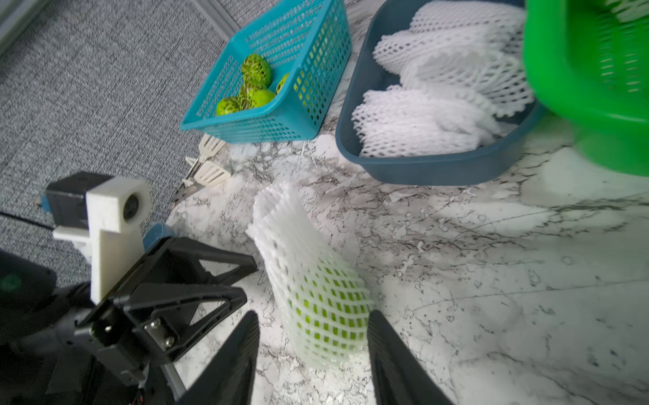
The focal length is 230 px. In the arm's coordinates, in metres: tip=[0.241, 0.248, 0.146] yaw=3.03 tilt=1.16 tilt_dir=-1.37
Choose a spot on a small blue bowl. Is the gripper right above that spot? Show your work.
Small blue bowl: pixel (476, 166)
Spot straight below the gripper: (414, 344)
Error right in the image ~ 0.085 m
Error up in the image ~ 0.104 m
Image right, in the arm's axes = (cos(yaw), sin(yaw)) = (cos(3.03), sin(3.03)) = (-0.994, 0.111)
Image up, in the arm's axes = (-sin(yaw), cos(yaw)) = (-0.111, -0.994)
Move = error right * image right + error up * image up = 0.085 * (-0.994, 0.111) + 0.104 * (-0.111, -0.994) = (-0.096, -0.094) m
Goal = tip + move = (0.241, 0.248) + (-0.096, -0.094) = (0.145, 0.154) m
Length of the move = sqrt((-0.096)**2 + (-0.094)**2) = 0.134 m
Lined up (within 0.02 m)? 0.134 >= 0.02, so no
